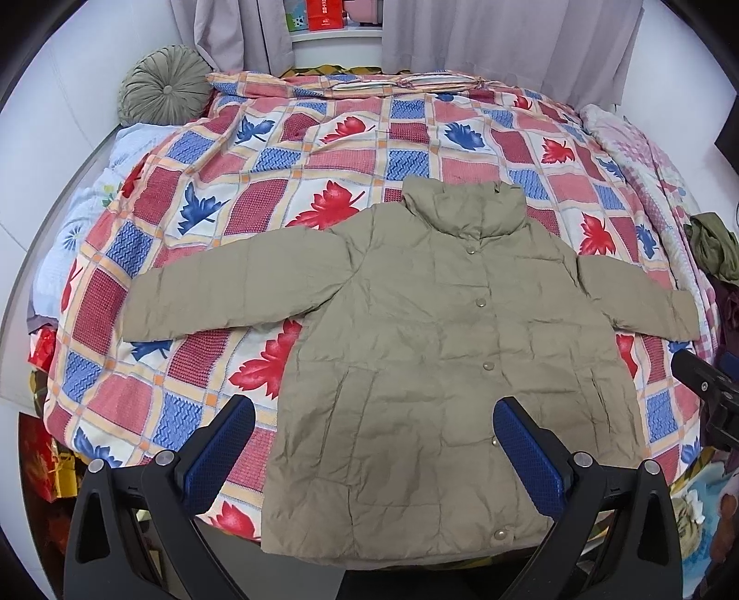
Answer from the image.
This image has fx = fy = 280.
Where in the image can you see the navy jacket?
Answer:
The camera can't see the navy jacket from here.
Give a pixel on the bedspread, and its distance along the optical axis in centimeters.
Answer:
(286, 153), 55 centimetres
Could you estimate how far the point at (538, 411) is from the camera? Roughly is fine. Tell me briefly.
Answer:
The scene depth at the point at (538, 411) is 33 centimetres.
Point to the bed.
Answer:
(323, 139)
Locate the spread jacket and estimate the distance from the camera (centimeters).
Answer:
(415, 345), 38 centimetres
